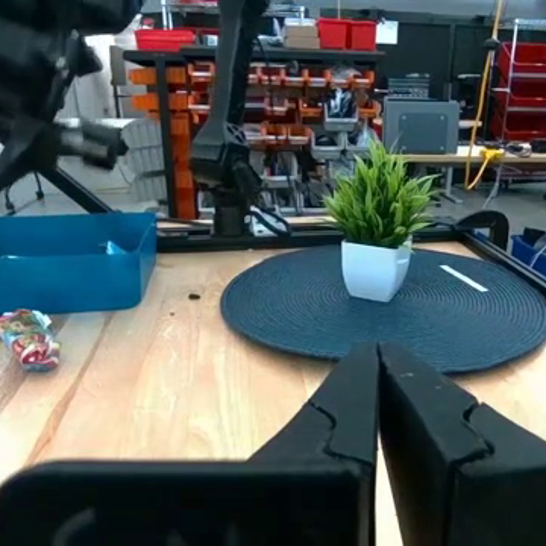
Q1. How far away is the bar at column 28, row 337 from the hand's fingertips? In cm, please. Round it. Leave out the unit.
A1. 45

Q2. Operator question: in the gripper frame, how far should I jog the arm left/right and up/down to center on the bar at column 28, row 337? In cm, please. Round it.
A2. left 29 and down 16

